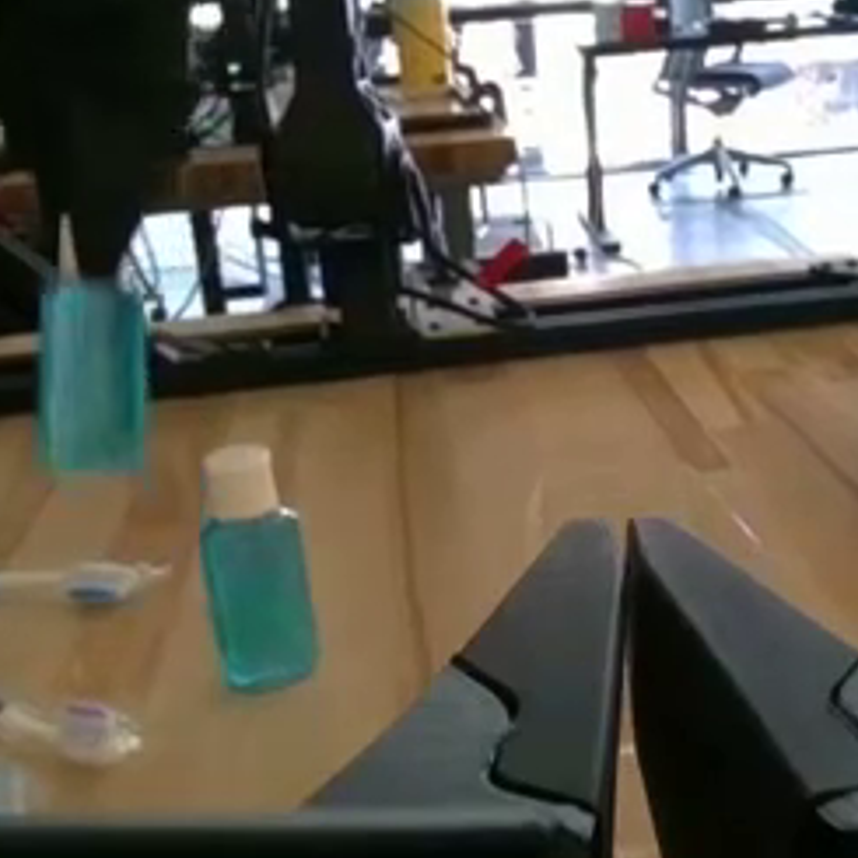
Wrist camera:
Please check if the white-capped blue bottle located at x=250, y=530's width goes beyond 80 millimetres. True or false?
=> false
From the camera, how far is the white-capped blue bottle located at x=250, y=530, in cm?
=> 39.7 centimetres or so.
